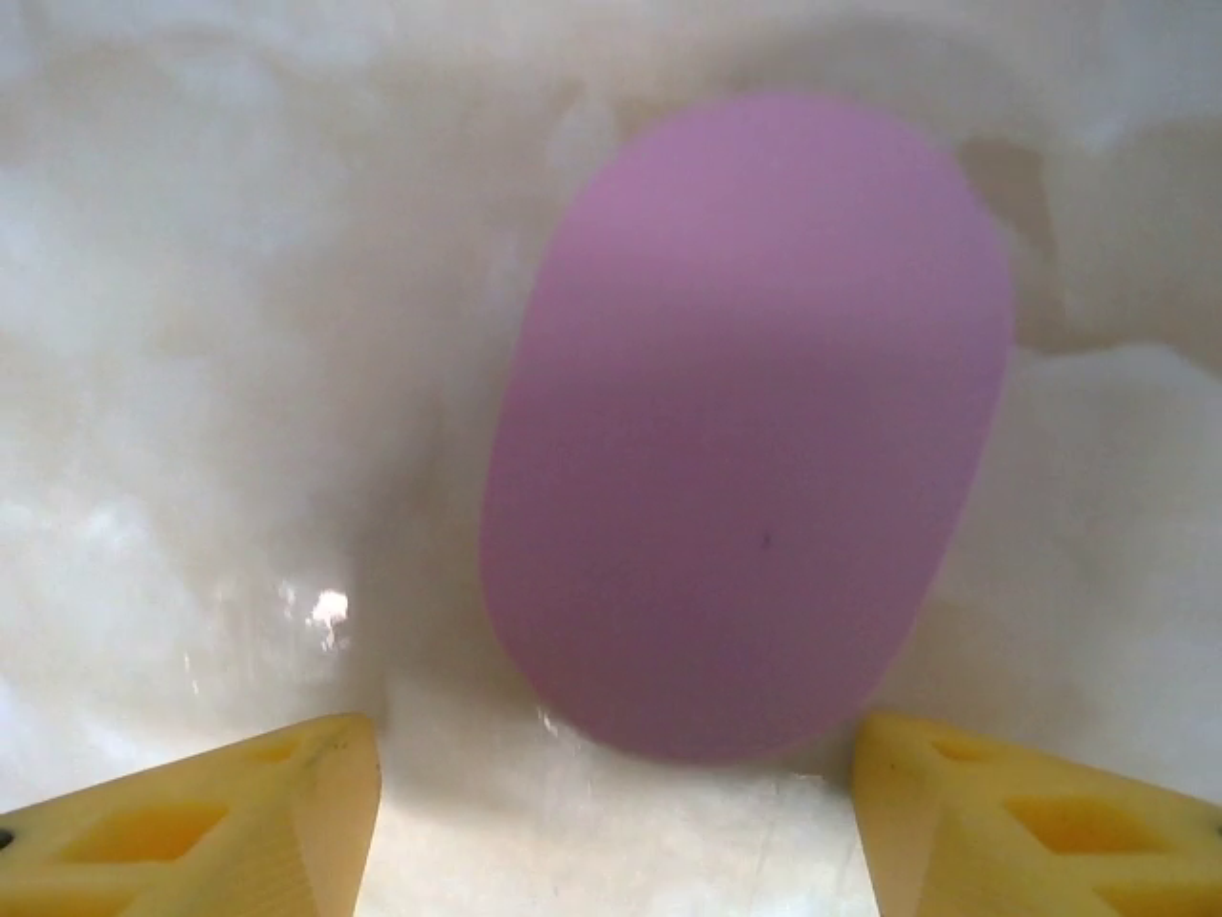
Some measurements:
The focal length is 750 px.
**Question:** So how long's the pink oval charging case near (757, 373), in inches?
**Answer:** Approximately 3.2 inches.

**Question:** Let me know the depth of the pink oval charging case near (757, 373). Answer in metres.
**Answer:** Approximately 0.085 metres.

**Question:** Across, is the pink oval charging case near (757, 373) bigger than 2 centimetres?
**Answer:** Yes.

